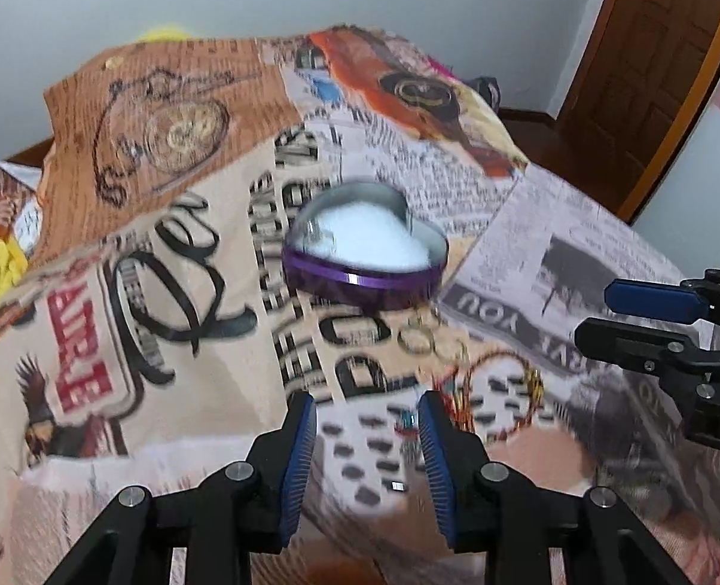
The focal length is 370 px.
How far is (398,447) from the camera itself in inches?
6.22

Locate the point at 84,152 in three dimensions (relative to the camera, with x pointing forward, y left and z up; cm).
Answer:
(39.5, 40.1, 20.8)

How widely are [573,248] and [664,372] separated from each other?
198 millimetres

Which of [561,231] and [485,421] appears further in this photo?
[561,231]

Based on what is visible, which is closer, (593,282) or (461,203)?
(593,282)

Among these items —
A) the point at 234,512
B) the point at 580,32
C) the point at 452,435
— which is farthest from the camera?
the point at 580,32

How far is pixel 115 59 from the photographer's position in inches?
15.90

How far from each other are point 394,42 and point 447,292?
67.2 cm

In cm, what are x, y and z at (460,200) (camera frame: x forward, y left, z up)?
(31.2, -8.9, 8.3)

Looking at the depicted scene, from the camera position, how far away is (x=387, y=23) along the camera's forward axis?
121.0 cm

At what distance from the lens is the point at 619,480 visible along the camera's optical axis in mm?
131

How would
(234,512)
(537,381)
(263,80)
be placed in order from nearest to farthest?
1. (234,512)
2. (537,381)
3. (263,80)

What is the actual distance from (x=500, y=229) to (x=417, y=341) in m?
0.141

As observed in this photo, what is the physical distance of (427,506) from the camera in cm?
13.6

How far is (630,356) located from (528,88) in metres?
2.184

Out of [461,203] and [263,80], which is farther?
[263,80]

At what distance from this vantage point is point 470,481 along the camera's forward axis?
7.4cm

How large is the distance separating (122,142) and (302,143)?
282mm

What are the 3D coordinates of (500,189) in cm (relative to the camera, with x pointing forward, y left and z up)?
(33.1, -13.7, 10.2)

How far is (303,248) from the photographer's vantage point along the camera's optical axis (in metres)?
0.214

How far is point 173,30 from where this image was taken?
0.917 m

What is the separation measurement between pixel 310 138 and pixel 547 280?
0.854 feet

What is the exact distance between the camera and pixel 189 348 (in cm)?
21.0
